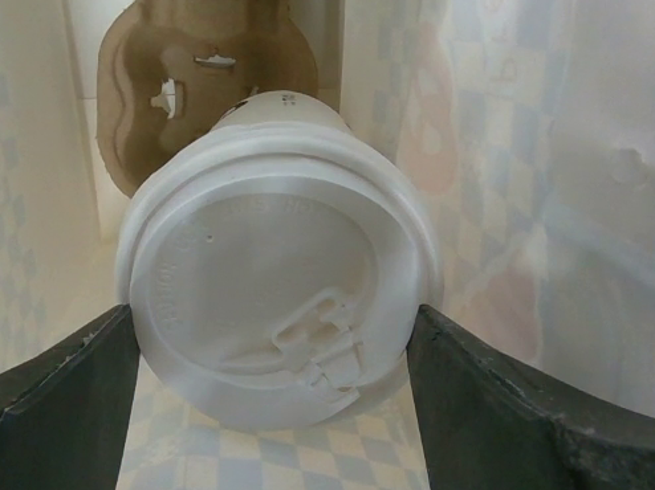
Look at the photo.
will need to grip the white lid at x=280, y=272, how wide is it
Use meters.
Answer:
0.080
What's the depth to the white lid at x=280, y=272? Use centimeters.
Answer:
14.0
